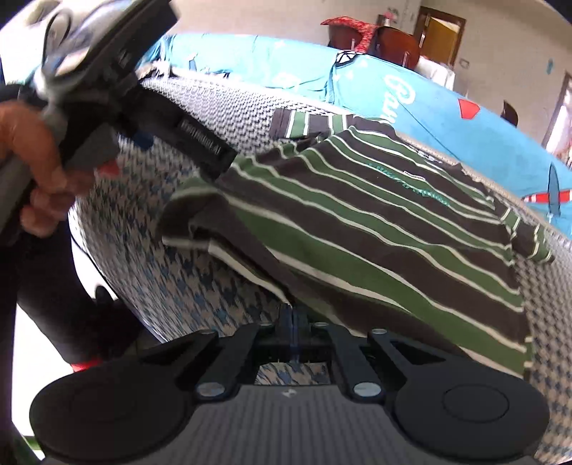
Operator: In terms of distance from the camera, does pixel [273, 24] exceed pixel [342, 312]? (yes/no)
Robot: Yes.
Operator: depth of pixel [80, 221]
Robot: ~31.3 cm.
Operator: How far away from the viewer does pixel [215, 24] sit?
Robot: ~115.1 cm.
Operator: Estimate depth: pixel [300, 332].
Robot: ~9.6 cm.
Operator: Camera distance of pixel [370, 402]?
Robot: ~5.2 cm.
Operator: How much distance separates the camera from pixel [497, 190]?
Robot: ~46.1 cm.
